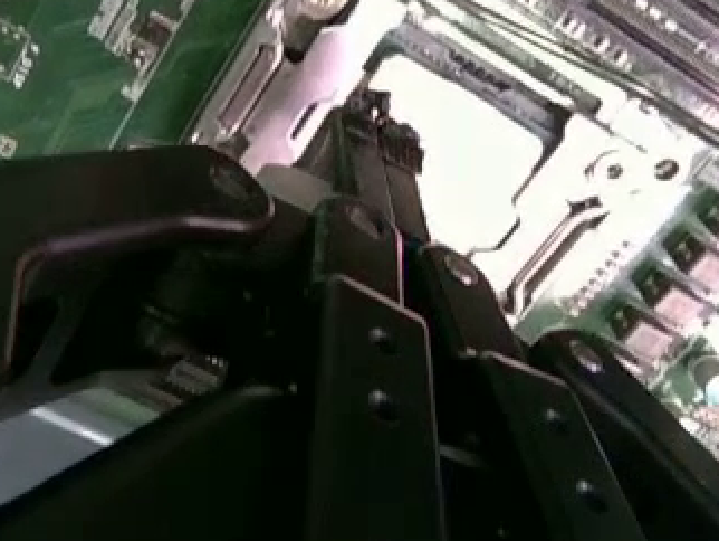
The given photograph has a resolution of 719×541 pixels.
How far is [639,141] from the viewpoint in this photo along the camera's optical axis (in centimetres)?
18.4

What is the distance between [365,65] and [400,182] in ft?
0.111

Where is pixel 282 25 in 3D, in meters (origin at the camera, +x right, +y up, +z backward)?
(-0.014, 0.046, -0.162)

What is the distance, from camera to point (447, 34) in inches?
6.61

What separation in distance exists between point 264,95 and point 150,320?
0.074 metres

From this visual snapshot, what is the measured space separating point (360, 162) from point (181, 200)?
46mm

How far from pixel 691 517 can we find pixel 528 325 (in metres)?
0.106

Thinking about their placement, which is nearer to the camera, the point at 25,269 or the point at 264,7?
the point at 25,269

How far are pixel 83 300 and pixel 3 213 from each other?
0.015 m

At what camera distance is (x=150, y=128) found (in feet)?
0.577

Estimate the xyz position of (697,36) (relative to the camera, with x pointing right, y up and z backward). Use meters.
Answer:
(0.065, 0.045, -0.173)

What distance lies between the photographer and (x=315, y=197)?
13.3 centimetres

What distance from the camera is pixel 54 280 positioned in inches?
3.45

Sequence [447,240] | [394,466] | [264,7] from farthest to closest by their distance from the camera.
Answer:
[447,240] > [264,7] > [394,466]

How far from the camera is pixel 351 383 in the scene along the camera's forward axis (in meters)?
0.086

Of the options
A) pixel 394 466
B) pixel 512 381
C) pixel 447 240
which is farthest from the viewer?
pixel 447 240

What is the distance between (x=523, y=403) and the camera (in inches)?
3.82

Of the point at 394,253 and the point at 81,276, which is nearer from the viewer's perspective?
the point at 81,276

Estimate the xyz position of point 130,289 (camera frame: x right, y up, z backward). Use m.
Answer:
(-0.027, -0.002, -0.103)

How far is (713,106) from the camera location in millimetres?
180

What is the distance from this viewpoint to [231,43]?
0.168m

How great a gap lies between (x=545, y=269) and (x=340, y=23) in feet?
0.232

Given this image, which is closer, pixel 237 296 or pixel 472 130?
pixel 237 296
